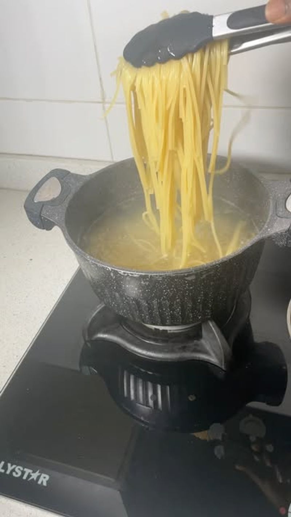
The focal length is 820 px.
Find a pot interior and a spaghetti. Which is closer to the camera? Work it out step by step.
Pot interior: at (132, 192), depth: about 102.0 cm
Spaghetti: at (177, 143), depth: about 87.1 cm
Compare the depths: 87.1 < 102.0
Answer: spaghetti
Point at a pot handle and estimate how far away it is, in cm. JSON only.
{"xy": [55, 203], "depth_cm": 91.3}
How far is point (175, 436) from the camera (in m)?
0.86
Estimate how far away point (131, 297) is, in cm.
84.5
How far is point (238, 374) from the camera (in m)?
0.91
